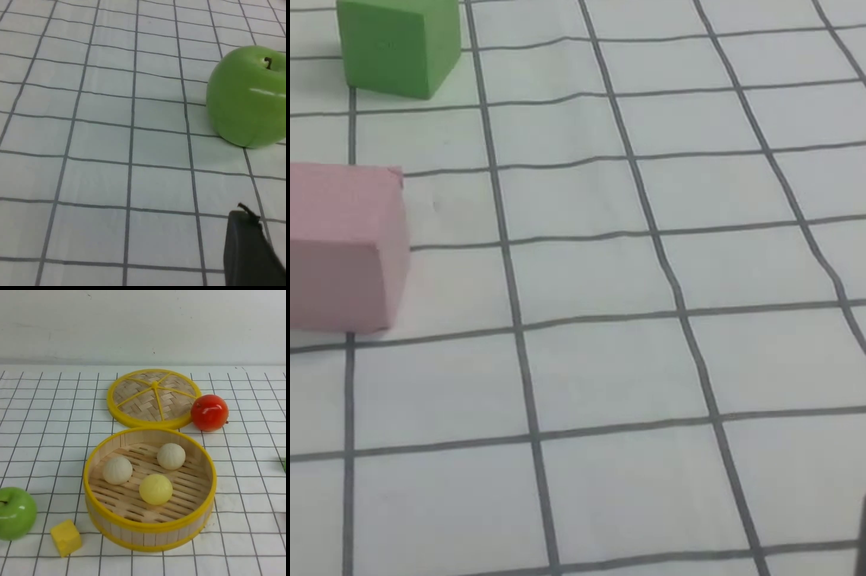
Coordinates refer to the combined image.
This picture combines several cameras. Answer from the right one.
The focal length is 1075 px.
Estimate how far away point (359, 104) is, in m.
0.391
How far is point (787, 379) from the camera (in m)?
0.289
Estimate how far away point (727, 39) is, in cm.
41.9
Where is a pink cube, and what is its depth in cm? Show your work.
Location: (331, 246)
Opposite edges: (327, 330), (334, 164)
Size in pixels = sqrt((334 - 327)**2 + (330 - 164)**2) = 166 px
Real size ~ 4.7 cm
Distance from the camera = focal length * real size / size in pixels = 1075 * 4.7 / 166 = 30.4 cm
